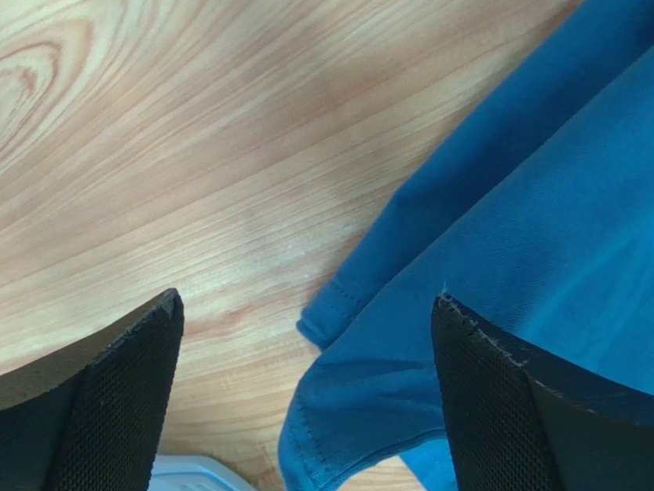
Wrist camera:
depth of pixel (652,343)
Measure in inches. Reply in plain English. The camera sees pixel (652,343) at a depth of 7.0 in.
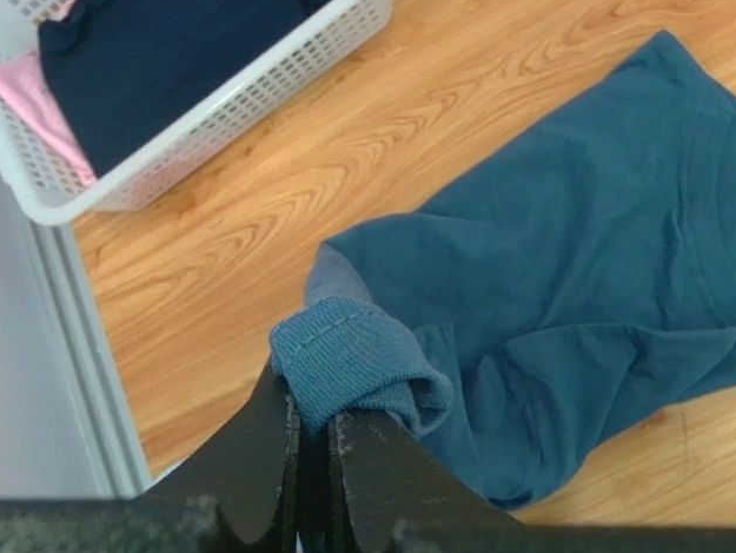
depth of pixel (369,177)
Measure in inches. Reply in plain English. The camera sees pixel (369,177) at a depth of 23.2 in.
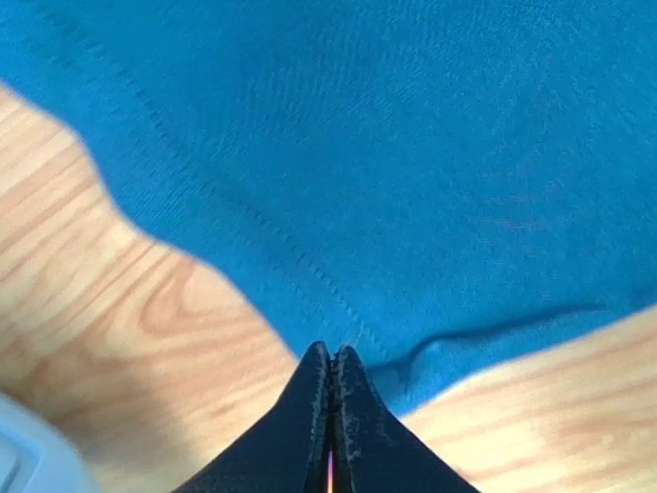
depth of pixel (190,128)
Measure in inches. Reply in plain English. The camera sees pixel (190,128) at a depth of 6.0 in.
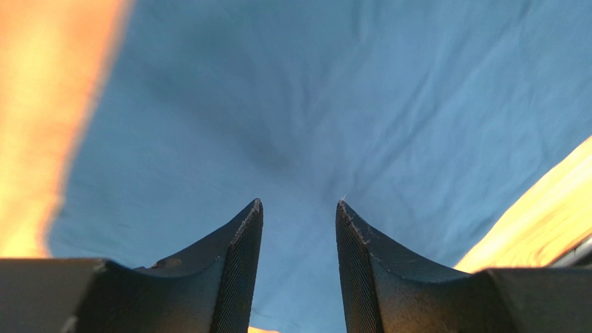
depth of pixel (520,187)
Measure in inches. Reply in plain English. The camera sees pixel (520,187) at a depth of 9.1 in.
